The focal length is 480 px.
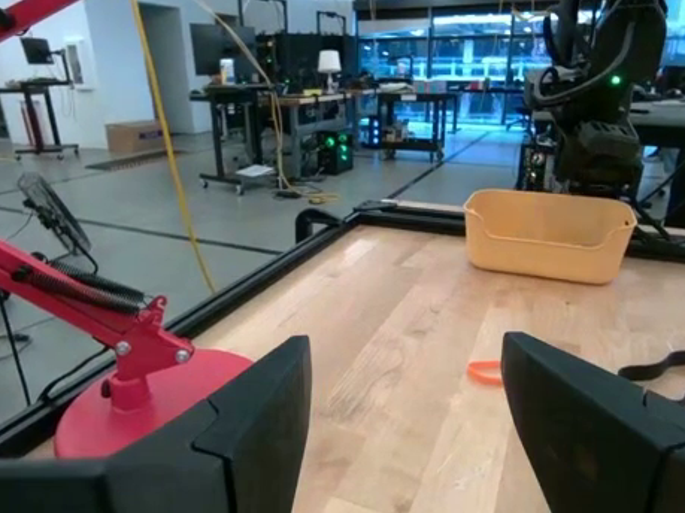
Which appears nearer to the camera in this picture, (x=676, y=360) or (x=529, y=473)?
(x=529, y=473)

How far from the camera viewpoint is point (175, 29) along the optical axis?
198.26 inches

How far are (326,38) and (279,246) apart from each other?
2.41 m

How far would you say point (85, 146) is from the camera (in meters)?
5.51

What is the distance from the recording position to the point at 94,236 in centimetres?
346.1

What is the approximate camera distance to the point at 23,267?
28.1 centimetres

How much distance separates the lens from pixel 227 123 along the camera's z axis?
5.03 metres

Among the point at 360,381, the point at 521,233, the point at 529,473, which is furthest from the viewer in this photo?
the point at 521,233

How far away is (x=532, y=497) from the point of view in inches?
11.22

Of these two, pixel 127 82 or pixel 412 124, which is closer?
pixel 412 124

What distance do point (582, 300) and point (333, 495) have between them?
1.259 feet

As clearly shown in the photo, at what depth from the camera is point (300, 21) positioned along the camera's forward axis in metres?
4.61

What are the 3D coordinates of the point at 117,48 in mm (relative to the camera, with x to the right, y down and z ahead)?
(-2481, -2296, 5419)

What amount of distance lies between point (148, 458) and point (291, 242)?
326.7 centimetres

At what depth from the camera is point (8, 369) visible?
192.9 centimetres

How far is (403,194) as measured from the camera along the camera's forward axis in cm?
385.8

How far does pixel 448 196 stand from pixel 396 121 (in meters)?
1.65

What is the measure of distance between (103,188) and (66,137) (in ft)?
3.87

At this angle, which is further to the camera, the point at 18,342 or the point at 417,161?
the point at 417,161

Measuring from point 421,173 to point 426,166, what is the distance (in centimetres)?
23.8

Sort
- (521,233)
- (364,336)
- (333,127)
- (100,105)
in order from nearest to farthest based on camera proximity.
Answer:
(364,336)
(521,233)
(333,127)
(100,105)

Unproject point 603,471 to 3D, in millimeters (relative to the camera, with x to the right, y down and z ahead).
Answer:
(38, 31, 67)

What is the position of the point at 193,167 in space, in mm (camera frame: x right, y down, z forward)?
(-1612, -961, 5306)
